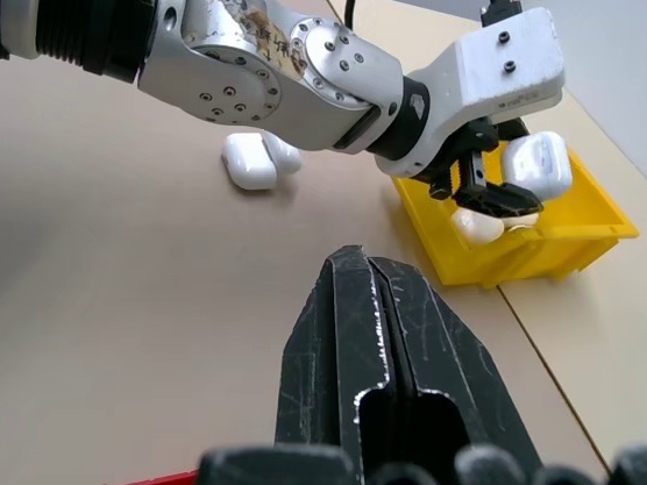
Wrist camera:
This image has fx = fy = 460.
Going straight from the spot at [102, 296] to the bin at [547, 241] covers 29 centimeters.
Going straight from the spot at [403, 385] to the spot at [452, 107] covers 22 centimeters.
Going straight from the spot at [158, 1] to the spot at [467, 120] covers 16 centimeters.
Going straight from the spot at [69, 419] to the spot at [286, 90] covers 19 centimeters.
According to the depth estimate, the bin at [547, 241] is 32 centimeters from the camera.
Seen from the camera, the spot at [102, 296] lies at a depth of 26 centimeters.
